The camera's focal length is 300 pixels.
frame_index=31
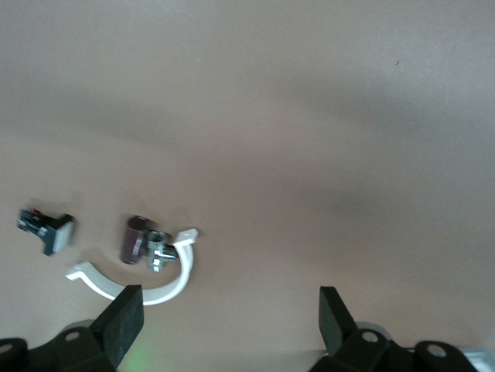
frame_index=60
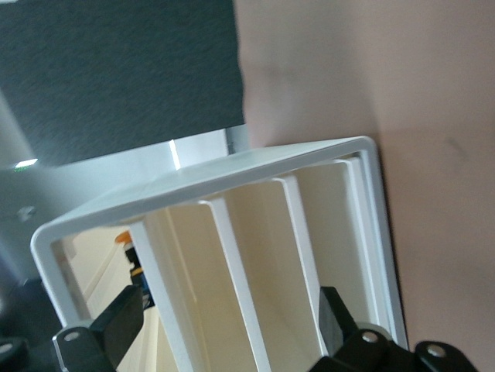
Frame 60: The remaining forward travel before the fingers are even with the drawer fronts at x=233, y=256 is 9.2 cm.
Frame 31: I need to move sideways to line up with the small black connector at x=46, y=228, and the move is 25.2 cm left.
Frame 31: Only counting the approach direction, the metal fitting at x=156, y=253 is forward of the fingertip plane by 23.1 cm.
